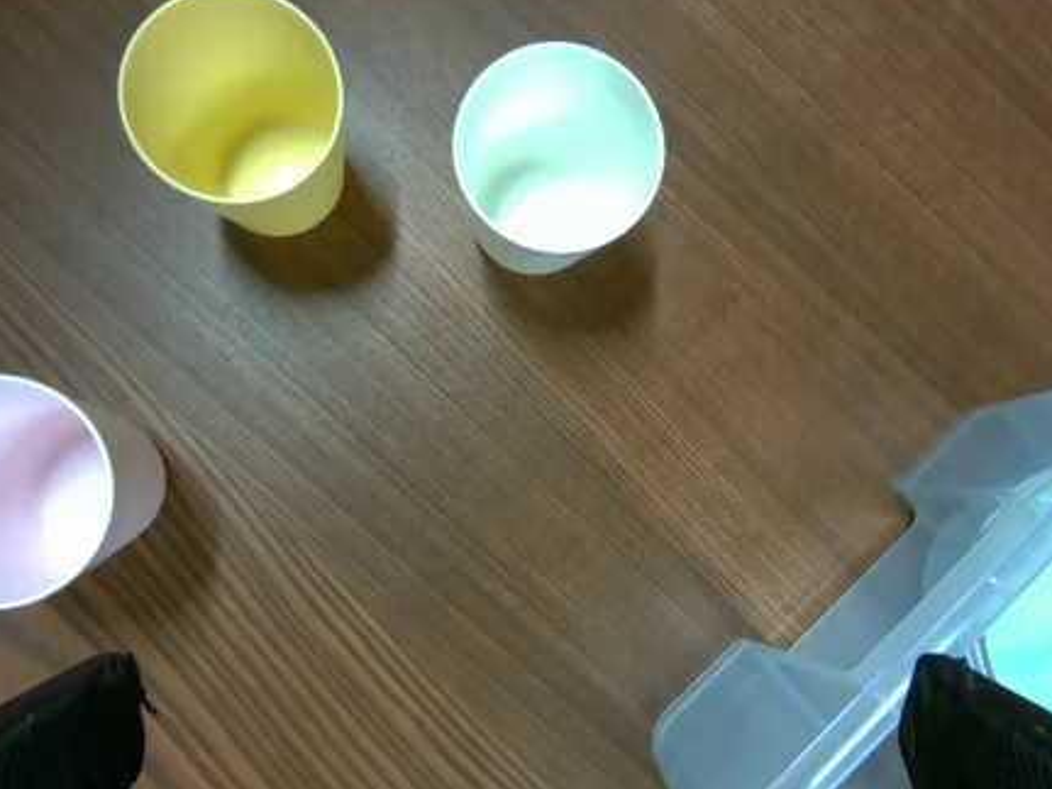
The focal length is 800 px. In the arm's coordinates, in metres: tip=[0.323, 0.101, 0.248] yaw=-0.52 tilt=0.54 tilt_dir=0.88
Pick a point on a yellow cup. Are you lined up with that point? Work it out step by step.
Yellow cup: at (230, 79)
Going straight down, the gripper lands at: (465, 529)
Gap right in the picture ≈ -0.099 m
Gap up in the picture ≈ 0.183 m
Picture right, in the arm's axes = (cos(yaw), sin(yaw)) = (cos(-0.52), sin(-0.52)) = (0.868, -0.497)
Picture up, in the arm's axes = (-sin(yaw), cos(yaw)) = (0.497, 0.868)
Move = gap right · picture right + gap up · picture up = -0.099 · (0.868, -0.497) + 0.183 · (0.497, 0.868) = (0.005, 0.208) m
New position = tip + move = (0.323, 0.101) + (0.005, 0.208) = (0.328, 0.309) m
Distance to move = √(0.005² + 0.208²) = 0.208 m
Lined up (within 0.02 m)? 0.208 ≥ 0.02, so no
